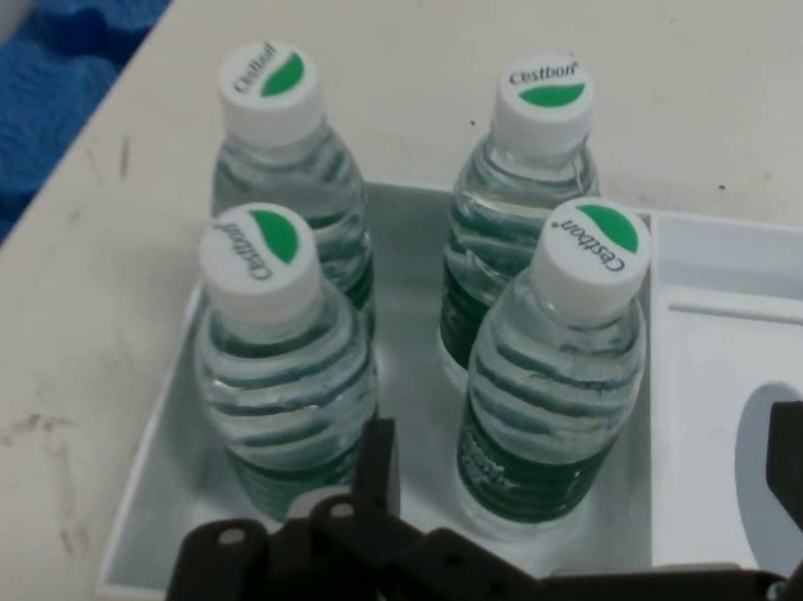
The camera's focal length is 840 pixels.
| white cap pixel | (x=591, y=253) |
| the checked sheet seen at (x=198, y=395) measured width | Can't see any checked sheet. |
